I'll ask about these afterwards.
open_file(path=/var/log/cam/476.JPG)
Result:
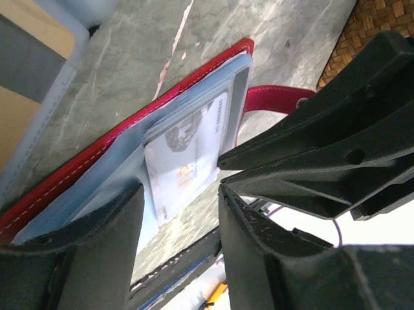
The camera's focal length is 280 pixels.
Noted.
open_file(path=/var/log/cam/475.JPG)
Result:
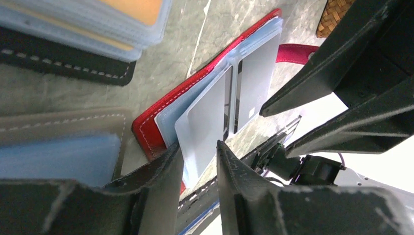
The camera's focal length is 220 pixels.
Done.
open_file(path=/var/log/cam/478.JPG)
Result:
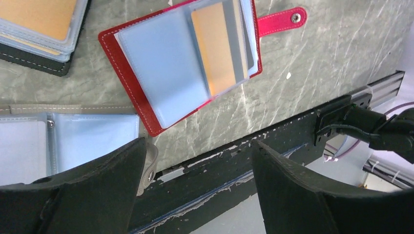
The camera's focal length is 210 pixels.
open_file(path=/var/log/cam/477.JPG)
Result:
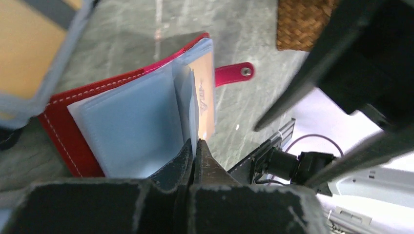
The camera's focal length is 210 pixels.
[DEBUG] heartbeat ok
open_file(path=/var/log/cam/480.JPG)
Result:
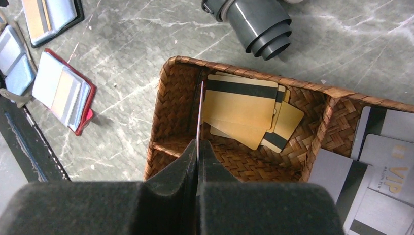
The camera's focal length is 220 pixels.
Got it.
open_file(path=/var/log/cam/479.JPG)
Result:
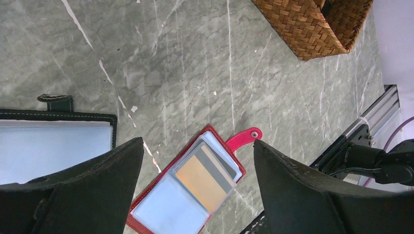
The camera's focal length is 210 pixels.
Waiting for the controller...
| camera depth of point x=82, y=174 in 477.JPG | 12.9 centimetres |
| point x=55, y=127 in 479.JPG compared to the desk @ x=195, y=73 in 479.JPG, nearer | point x=55, y=127 in 479.JPG |
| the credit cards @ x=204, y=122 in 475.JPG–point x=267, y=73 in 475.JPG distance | 8.7 centimetres |
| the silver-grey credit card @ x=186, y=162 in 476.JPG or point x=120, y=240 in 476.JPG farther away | the silver-grey credit card @ x=186, y=162 in 476.JPG |
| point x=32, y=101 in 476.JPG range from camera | 6.4 centimetres |
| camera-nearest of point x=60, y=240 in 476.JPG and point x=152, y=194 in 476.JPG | point x=60, y=240 in 476.JPG |
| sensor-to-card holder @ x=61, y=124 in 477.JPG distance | 11.3 centimetres |
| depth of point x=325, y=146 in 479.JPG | 43.8 centimetres |
